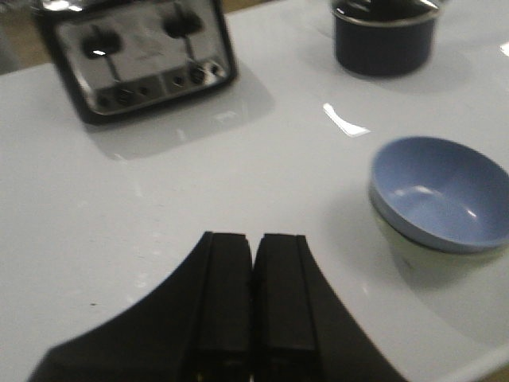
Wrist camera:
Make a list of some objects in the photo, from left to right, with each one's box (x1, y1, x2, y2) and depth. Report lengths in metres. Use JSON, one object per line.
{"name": "silver black toaster", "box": [33, 0, 237, 123], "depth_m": 0.559}
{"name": "black pot", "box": [333, 0, 441, 76], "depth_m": 0.596}
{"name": "blue bowl", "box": [369, 137, 509, 253], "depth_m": 0.411}

